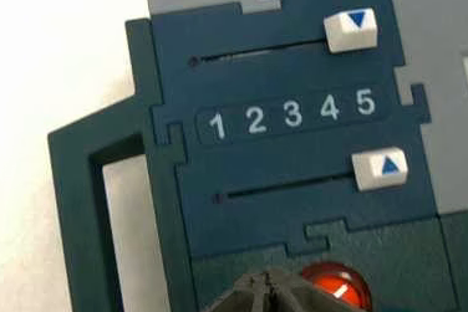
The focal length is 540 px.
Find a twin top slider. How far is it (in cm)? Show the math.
Location: (350, 27)
Edges: (326, 35), (378, 26)
Size in pixels = √((378 − 326)² + (35 − 26)²) = 53 px
Actual size ≈ 2.0 cm
Distance = focal length × actual size / size in pixels = 540 × 2.0 / 53 = 20.4 cm
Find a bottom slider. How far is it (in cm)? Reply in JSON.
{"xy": [381, 168], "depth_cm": 20.6}
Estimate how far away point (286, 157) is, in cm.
21.3
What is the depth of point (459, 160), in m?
0.216
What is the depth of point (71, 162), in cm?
21.0
